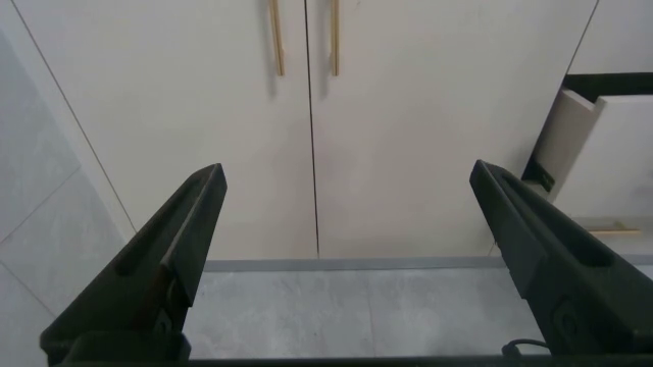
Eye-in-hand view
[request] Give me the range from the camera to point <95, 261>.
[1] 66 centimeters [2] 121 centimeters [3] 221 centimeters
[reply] 1
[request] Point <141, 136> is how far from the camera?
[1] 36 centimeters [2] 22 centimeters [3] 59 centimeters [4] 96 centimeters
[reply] 3
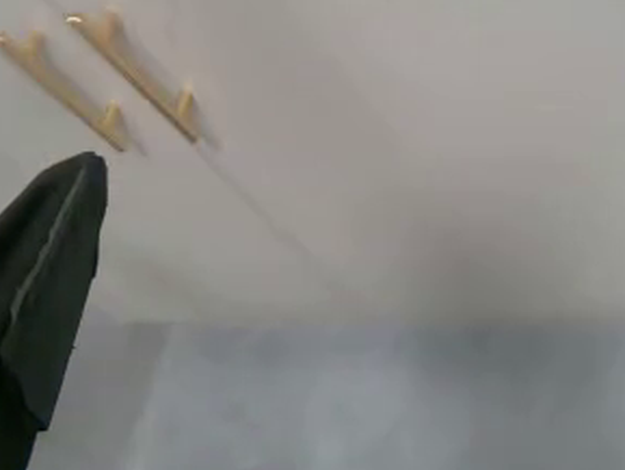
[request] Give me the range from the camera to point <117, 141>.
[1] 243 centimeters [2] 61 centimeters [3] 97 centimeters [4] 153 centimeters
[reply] 2
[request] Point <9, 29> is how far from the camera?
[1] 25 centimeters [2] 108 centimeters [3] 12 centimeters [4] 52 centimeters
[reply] 4
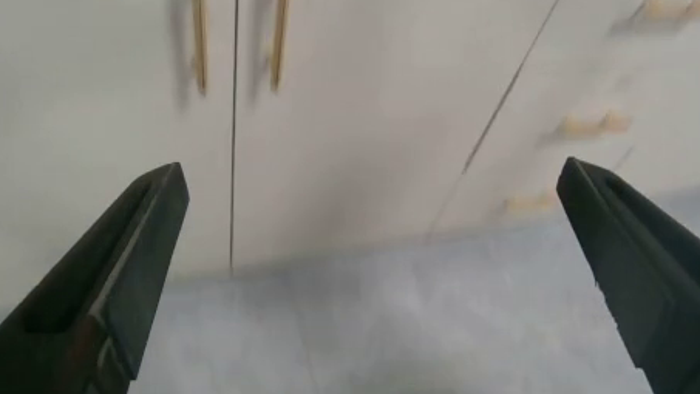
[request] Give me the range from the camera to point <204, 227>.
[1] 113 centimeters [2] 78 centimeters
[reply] 2
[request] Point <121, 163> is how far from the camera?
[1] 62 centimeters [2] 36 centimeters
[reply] 1
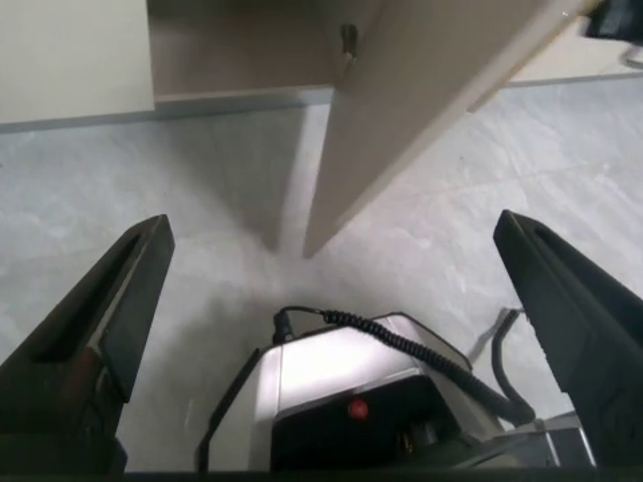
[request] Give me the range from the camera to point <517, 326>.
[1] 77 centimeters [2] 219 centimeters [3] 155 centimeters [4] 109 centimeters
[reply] 4
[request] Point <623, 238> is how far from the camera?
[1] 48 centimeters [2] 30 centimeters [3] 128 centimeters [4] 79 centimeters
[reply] 3
